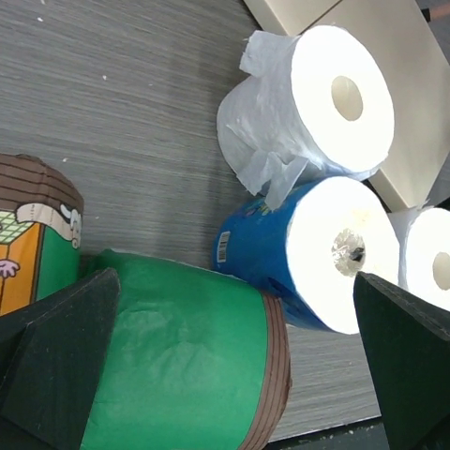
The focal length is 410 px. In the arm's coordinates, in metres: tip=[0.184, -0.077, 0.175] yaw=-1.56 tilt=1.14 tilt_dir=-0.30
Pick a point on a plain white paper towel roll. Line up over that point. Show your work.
Plain white paper towel roll: pixel (307, 114)
Spot straight below the gripper: (158, 281)
Offset right in the picture: about 0.100 m
Offset up in the picture: about 0.115 m
Picture right, in the arm's axes = (cos(yaw), sin(yaw)) = (cos(-1.56), sin(-1.56)) = (0.011, -1.000)
Picture up, in the arm's axes = (-sin(yaw), cos(yaw)) = (1.000, 0.011)
Move = offset right * picture right + offset up * picture up = 0.100 * (0.011, -1.000) + 0.115 * (1.000, 0.011) = (0.116, -0.099) m
Target = tip + move = (0.184, -0.077) + (0.116, -0.099) = (0.300, -0.176) m
Distance to move = sqrt(0.116^2 + (-0.099)^2) = 0.153 m
Lined up already (within 0.02 m)? 0.153 >= 0.02, so no
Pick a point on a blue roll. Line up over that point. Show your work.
Blue roll: pixel (295, 248)
Spot straight below the gripper: (158, 281)
Offset right in the picture: about 0.089 m
Offset up in the picture: about 0.022 m
Picture right, in the arm's axes = (cos(yaw), sin(yaw)) = (cos(-1.56), sin(-1.56)) = (0.011, -1.000)
Picture up, in the arm's axes = (-sin(yaw), cos(yaw)) = (1.000, 0.011)
Move = offset right * picture right + offset up * picture up = 0.089 * (0.011, -1.000) + 0.022 * (1.000, 0.011) = (0.023, -0.089) m
Target = tip + move = (0.184, -0.077) + (0.023, -0.089) = (0.207, -0.166) m
Distance to move = sqrt(0.023^2 + (-0.089)^2) = 0.092 m
Lined up already (within 0.02 m)? 0.092 >= 0.02, so no
